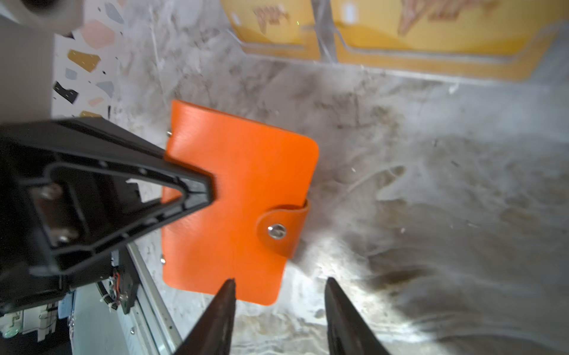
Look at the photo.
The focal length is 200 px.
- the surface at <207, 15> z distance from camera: 0.232 m
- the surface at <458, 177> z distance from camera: 0.094 m
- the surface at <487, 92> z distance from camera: 0.089 m
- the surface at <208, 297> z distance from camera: 0.209 m
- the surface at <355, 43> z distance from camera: 0.112 m
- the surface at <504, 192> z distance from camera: 0.085 m
